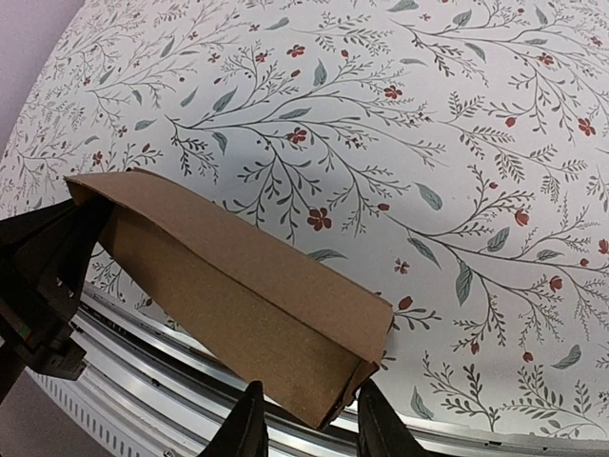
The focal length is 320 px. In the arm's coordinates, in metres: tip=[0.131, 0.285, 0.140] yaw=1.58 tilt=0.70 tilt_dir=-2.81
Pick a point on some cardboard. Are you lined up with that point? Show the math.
Cardboard: at (295, 311)
Going straight down, the gripper lands at: (356, 342)
Gap right in the picture ~ -0.003 m
Gap up in the picture ~ 0.027 m
Picture right, in the arm's axes = (cos(yaw), sin(yaw)) = (cos(1.58), sin(1.58)) = (-0.009, 1.000)
Picture up, in the arm's axes = (-sin(yaw), cos(yaw)) = (-1.000, -0.009)
Move = gap right * picture right + gap up * picture up = -0.003 * (-0.009, 1.000) + 0.027 * (-1.000, -0.009) = (-0.027, -0.003) m
Goal = tip + move = (0.131, 0.285) + (-0.027, -0.003) = (0.104, 0.282) m
Distance to move = sqrt((-0.027)**2 + (-0.003)**2) = 0.027 m
Lined up (within 0.02 m)? 0.027 >= 0.02, so no
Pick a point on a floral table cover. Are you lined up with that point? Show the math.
Floral table cover: at (417, 142)
Going straight down, the gripper lands at: (356, 342)
Gap right in the picture ~ 0.055 m
Gap up in the picture ~ 0.145 m
Picture right, in the arm's axes = (cos(yaw), sin(yaw)) = (cos(1.58), sin(1.58)) = (-0.009, 1.000)
Picture up, in the arm's axes = (-sin(yaw), cos(yaw)) = (-1.000, -0.009)
Move = gap right * picture right + gap up * picture up = 0.055 * (-0.009, 1.000) + 0.145 * (-1.000, -0.009) = (-0.145, 0.054) m
Goal = tip + move = (0.131, 0.285) + (-0.145, 0.054) = (-0.014, 0.339) m
Distance to move = sqrt((-0.145)**2 + 0.054**2) = 0.155 m
Lined up (within 0.02 m)? 0.155 >= 0.02, so no
